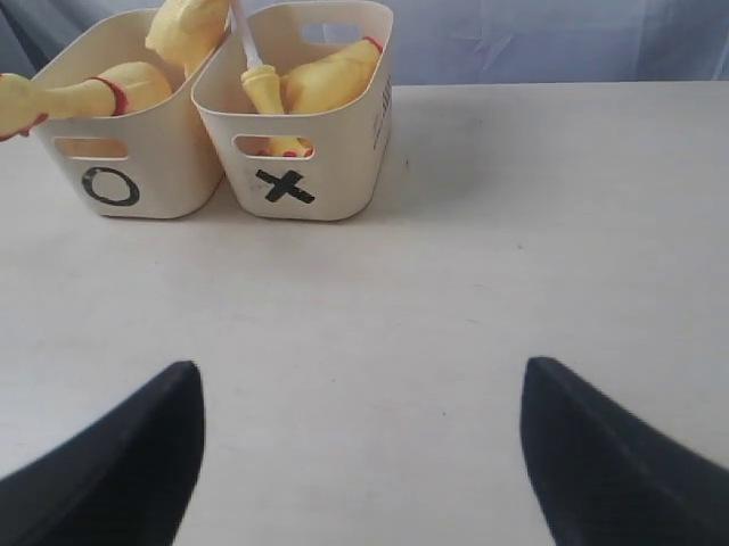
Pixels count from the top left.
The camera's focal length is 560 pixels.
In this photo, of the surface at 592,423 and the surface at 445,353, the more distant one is the surface at 445,353.
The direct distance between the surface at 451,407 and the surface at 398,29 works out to 0.628 m.
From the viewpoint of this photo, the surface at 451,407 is 0.440 m away.
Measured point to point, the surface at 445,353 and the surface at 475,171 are 0.250 m apart.
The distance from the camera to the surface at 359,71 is 0.629 m.
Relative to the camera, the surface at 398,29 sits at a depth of 0.864 m.
